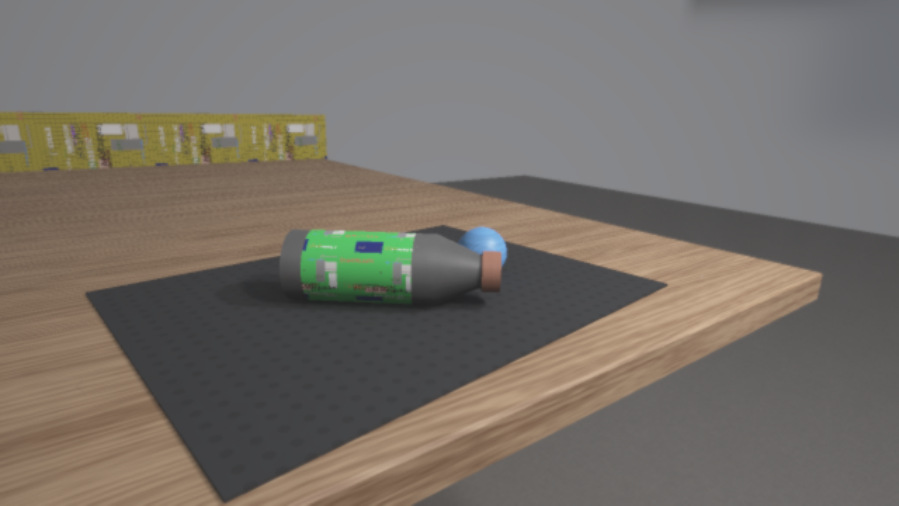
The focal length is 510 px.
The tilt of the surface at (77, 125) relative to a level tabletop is 90°.
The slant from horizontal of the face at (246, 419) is 0°.
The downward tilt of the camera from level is 16°.
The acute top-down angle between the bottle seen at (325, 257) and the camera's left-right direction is 4°.
